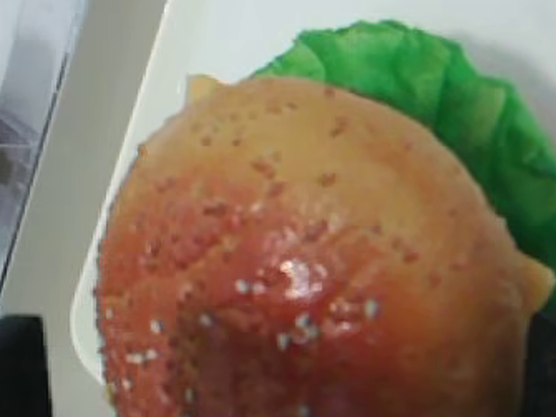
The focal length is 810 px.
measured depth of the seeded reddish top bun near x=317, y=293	12.3 cm
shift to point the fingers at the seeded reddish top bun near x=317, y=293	right: 0.5 cm / up: 1.0 cm
